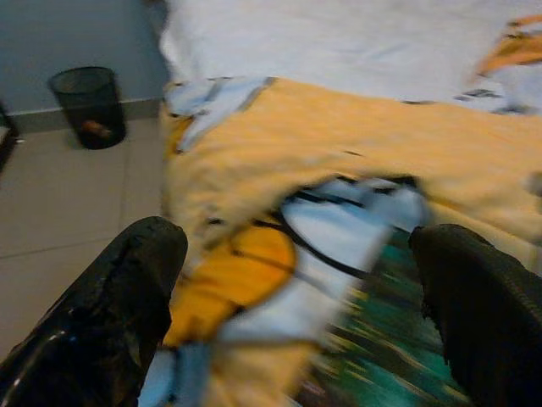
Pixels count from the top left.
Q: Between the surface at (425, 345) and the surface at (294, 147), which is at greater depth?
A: the surface at (294, 147)
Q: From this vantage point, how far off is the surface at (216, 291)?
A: 22.6 centimeters
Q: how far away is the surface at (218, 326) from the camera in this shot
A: 20.8 centimeters
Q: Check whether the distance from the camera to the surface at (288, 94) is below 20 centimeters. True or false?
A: false
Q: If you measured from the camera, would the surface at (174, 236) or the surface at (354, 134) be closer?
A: the surface at (174, 236)
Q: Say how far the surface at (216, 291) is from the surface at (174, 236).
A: 13.9 centimeters
